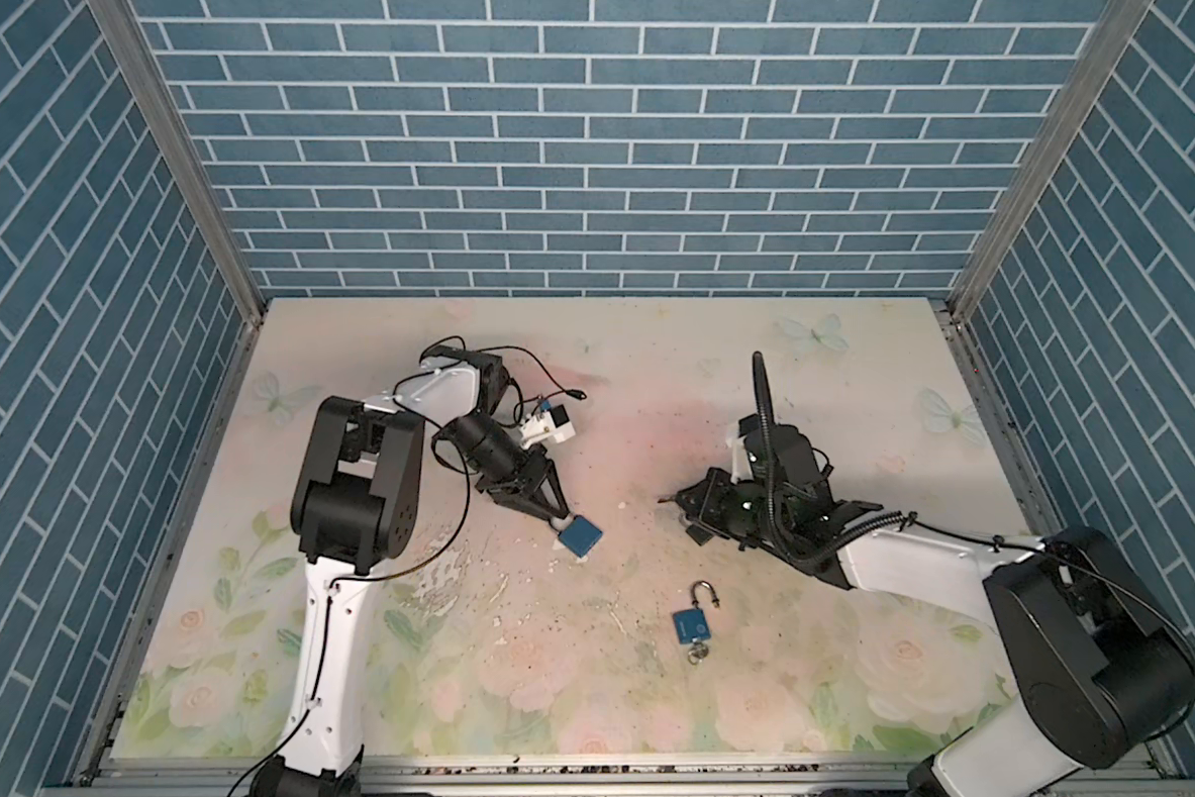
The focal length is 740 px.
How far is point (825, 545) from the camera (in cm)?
65.4
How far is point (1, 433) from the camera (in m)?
0.72
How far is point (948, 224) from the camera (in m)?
1.15
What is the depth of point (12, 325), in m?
0.73
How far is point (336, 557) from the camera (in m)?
0.65
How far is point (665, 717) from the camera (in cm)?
83.1
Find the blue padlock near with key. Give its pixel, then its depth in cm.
(691, 625), 88.3 cm
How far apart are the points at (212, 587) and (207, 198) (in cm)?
55.0
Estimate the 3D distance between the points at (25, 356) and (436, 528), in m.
0.49
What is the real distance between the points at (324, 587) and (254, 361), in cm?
64.1
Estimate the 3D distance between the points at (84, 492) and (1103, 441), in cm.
123.2
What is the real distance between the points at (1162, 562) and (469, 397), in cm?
81.4
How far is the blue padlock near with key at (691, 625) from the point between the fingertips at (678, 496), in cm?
15.4
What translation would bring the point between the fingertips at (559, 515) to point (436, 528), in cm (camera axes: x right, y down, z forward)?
-16.1, 1.8, 0.6
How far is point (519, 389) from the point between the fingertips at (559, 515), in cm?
17.3
